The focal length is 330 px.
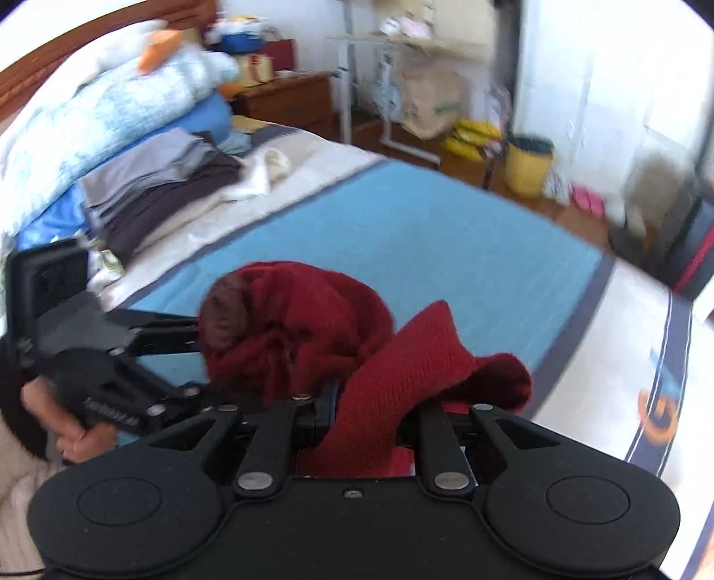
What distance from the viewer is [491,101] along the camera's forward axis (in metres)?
1.514

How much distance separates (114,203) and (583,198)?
1.911m

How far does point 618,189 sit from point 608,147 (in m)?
0.247

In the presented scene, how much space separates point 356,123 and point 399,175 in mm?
1184

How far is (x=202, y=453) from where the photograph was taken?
64mm

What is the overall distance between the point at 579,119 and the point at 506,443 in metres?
1.921

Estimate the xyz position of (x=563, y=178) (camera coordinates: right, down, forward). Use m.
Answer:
(1.098, -0.692, 1.402)

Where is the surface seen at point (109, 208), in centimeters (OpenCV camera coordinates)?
(-42.3, -17.9, 44.9)

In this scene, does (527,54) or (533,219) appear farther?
(527,54)

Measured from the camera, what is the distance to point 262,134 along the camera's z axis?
0.866 metres

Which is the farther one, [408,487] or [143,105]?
[143,105]

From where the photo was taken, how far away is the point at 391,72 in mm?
1430

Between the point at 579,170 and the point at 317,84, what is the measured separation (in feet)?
4.684

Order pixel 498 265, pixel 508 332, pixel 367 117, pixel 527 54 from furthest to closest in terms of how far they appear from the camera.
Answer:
1. pixel 367 117
2. pixel 527 54
3. pixel 498 265
4. pixel 508 332

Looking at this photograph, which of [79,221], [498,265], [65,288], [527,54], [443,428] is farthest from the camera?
[527,54]

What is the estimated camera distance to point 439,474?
0.059 m

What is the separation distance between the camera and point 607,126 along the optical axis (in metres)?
1.149

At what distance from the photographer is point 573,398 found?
0.305 meters

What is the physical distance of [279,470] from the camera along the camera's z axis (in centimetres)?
6.1

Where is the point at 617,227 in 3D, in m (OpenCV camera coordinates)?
(1.318, -0.419, 1.250)

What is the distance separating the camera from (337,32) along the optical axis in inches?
57.50

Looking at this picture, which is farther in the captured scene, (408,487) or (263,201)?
(263,201)

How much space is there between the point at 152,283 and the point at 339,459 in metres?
0.521
